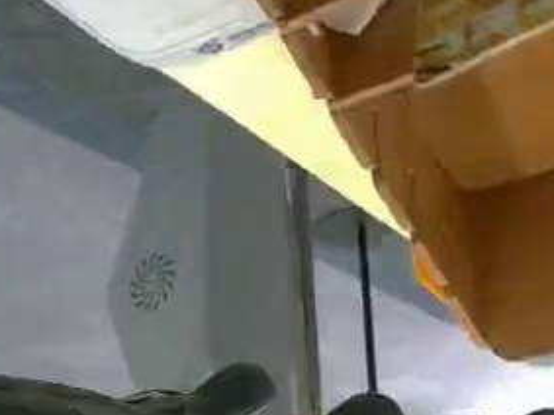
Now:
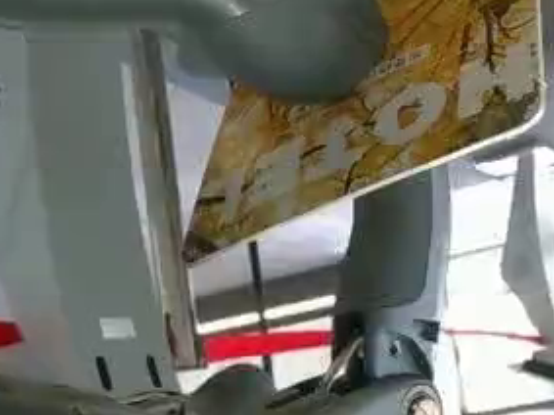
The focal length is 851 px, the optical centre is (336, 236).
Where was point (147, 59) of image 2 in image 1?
[299, 242]
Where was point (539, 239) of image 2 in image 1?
out of view
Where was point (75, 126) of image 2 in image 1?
[241, 312]
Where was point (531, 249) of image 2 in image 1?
out of view
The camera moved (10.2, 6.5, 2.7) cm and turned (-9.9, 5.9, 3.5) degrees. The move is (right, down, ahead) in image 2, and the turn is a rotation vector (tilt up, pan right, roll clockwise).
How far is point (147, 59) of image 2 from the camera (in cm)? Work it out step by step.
Match in image 1: (299, 242)
Lens distortion: small
Without the rotation = (299, 242) rotated by (9.9, -5.9, -3.5) degrees = (205, 98)
Disparity in x = 205 - 147 = 58 px
Pixels from centre = 205 - 336 = -131 px
Depth = (focal length · move right - pixels from centre · move ahead) / disparity = (851 · 10.2 - (-131) · 2.7) / 58 = (8680.2 - (-353.7)) / 58 = 9033.9 / 58 = 155.8 cm
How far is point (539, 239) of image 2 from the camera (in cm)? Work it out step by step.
Match in image 1: out of view, so can't triangulate
Depth by eye ≈ 354.5 cm
